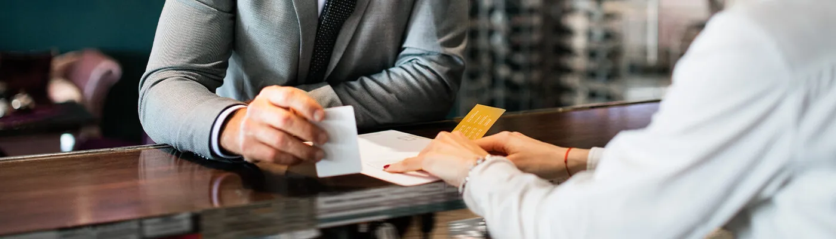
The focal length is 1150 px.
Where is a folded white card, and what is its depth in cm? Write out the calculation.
Location: (391, 155)
Endpoints: (359, 143), (439, 179)
Span in pixels = sqrt((439 - 359)**2 + (179 - 143)**2) = 88 px
True span ~ 15.3 cm
Depth = focal length * true span / span in pixels = 1150 * 15.3 / 88 = 199.9 cm
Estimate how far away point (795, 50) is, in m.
1.49
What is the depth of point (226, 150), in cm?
190.8
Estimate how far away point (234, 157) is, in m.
1.92
